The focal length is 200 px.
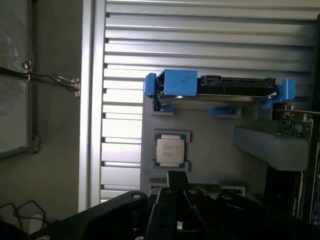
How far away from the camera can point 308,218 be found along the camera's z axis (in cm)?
29.9

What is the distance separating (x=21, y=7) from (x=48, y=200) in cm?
109.2

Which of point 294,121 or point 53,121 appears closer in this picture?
point 294,121

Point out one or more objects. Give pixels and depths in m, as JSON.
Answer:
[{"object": "cpu", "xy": [171, 151], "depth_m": 0.298}]

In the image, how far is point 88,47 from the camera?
31.2 cm

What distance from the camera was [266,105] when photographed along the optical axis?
0.181 metres

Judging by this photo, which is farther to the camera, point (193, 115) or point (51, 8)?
point (51, 8)

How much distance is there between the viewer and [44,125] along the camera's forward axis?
114.6 cm

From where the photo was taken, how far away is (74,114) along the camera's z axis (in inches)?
44.47

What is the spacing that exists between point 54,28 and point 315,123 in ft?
4.175

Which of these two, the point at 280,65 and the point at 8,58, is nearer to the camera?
the point at 280,65

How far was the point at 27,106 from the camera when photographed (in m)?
1.063

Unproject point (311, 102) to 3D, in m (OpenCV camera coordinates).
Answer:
(0.228, -0.029, 0.292)

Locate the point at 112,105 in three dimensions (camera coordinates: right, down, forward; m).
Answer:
(-0.077, -0.027, 0.319)

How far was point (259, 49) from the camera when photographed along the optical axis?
30.6cm

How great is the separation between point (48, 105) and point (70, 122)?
163 millimetres

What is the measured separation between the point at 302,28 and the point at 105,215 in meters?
0.375

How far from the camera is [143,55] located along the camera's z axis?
0.313m
